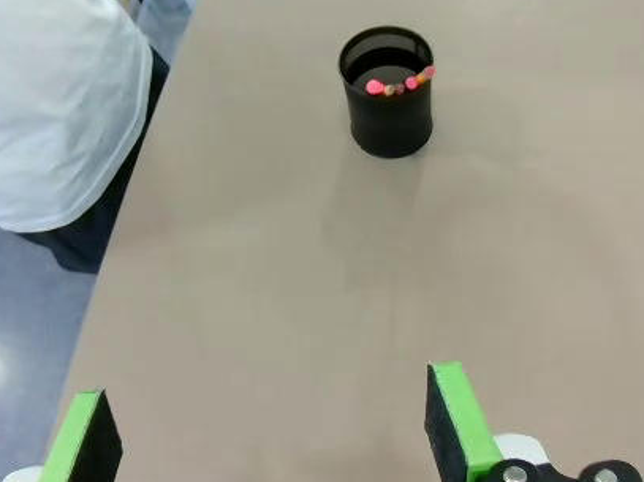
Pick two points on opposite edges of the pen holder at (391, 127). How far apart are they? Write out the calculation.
Real size ≈ 12.4 cm
Opposite edges: (386, 27), (386, 157)
Apparent size = 157 - 27 = 130 px
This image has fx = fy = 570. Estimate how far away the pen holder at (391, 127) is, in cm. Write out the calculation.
Distance from the camera = focal length * real size / apparent size = 570 * 12.4 / 130 = 54.4 cm
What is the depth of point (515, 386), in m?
0.437
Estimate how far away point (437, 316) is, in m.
0.477
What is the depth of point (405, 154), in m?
0.542
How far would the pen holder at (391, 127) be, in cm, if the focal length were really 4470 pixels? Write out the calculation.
Distance from the camera = focal length * real size / apparent size = 4470 * 12.4 / 130 = 426.4 cm
